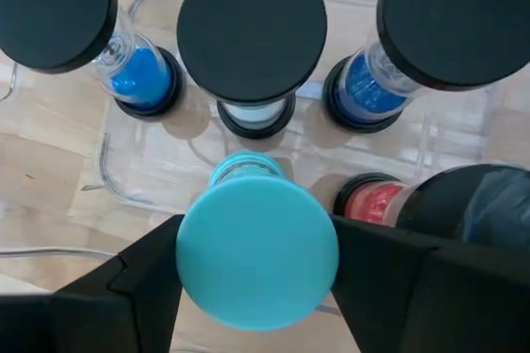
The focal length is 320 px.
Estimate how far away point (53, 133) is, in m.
0.22
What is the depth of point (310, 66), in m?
0.10
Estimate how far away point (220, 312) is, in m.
0.09
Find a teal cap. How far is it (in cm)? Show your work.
Location: (257, 257)
Edge pixels: (198, 197), (314, 307)
Size in pixels = sqrt((314 - 198)^2 + (307 - 197)^2) = 160 px
Actual size: about 4.2 cm
Depth = focal length * actual size / size in pixels = 320 * 4.2 / 160 = 8.4 cm
